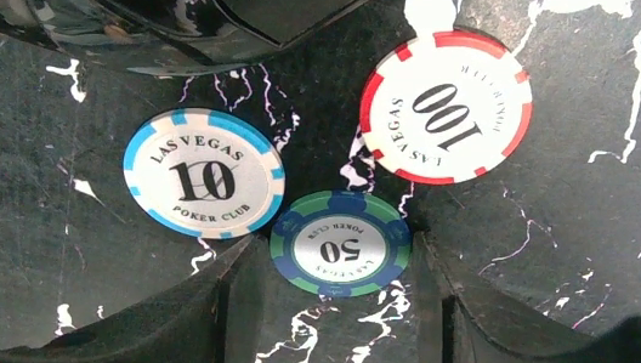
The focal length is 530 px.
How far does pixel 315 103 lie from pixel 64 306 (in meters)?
0.111

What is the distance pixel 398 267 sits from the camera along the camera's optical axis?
153 mm

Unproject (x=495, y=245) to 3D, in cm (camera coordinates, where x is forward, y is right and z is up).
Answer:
(14.9, 5.1, -1.9)

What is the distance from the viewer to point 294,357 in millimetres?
188

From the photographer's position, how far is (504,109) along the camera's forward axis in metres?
0.118

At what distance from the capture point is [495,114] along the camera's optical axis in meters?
0.119

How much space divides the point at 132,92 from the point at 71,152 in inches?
1.01

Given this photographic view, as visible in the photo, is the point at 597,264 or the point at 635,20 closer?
the point at 635,20

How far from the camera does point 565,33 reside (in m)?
0.109

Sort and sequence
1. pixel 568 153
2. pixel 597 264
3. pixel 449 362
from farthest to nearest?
1. pixel 597 264
2. pixel 568 153
3. pixel 449 362

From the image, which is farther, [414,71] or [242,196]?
[242,196]

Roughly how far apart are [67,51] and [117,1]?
1.5cm

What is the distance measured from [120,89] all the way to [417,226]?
0.083 meters

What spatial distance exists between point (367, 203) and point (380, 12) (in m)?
0.051

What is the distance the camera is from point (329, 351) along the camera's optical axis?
0.185 m

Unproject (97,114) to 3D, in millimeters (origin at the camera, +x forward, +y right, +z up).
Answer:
(129, -52, 16)

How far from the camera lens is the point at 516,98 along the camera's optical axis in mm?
117

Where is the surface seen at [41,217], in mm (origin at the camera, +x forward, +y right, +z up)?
(150, -76, -10)

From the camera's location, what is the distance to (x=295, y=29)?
0.312 feet

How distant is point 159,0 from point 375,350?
14.0 cm

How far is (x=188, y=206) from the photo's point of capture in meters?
0.143

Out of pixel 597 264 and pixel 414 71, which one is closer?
pixel 414 71

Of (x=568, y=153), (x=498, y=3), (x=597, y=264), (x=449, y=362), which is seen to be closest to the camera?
(x=449, y=362)
